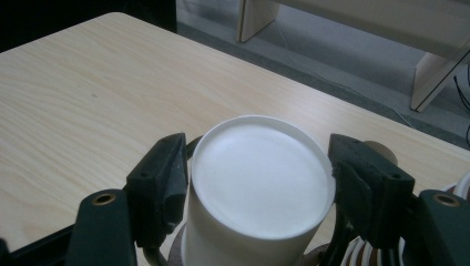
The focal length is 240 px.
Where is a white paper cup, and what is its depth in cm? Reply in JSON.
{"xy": [262, 187], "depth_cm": 8.3}
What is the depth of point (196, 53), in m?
0.422
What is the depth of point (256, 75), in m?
0.395
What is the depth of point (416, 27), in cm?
115.0
